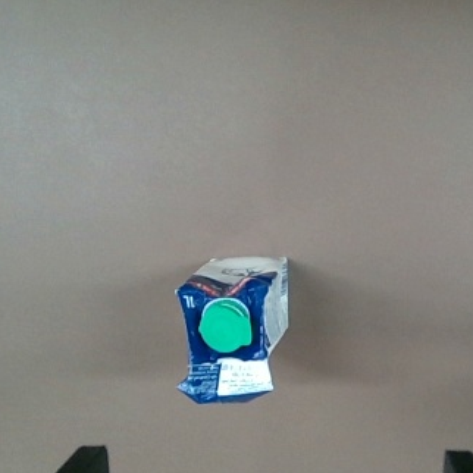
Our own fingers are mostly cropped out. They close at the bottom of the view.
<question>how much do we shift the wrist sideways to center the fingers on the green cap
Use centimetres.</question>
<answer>4.7 centimetres to the left</answer>
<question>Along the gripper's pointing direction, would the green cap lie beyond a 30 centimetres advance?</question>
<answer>no</answer>
